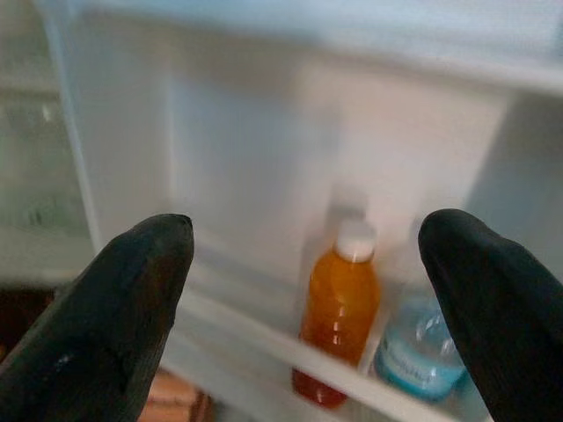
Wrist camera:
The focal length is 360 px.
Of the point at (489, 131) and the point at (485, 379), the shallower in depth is the point at (485, 379).
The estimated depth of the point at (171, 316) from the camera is 3.4 inches.
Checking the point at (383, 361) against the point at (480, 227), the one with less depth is the point at (480, 227).
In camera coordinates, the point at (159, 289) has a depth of 3.0 inches.
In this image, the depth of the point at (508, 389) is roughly 2.6 inches.
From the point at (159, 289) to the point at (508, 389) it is 2.8 inches.
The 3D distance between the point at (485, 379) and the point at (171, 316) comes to 2.8 inches.
